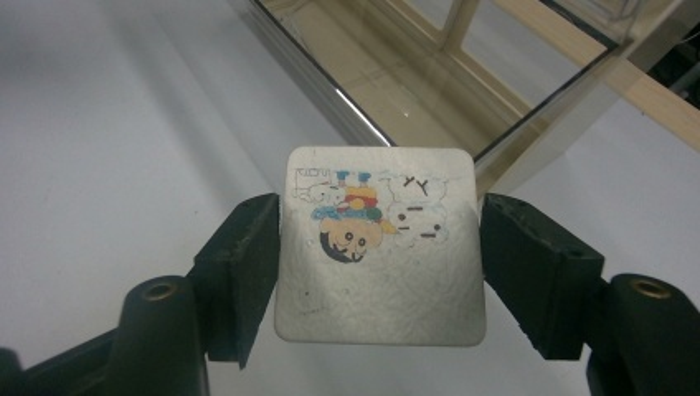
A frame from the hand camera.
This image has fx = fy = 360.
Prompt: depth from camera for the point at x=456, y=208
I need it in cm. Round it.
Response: 9 cm

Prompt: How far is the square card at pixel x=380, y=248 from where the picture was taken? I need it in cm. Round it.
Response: 9 cm

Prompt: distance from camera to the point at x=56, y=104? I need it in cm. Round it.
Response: 24 cm

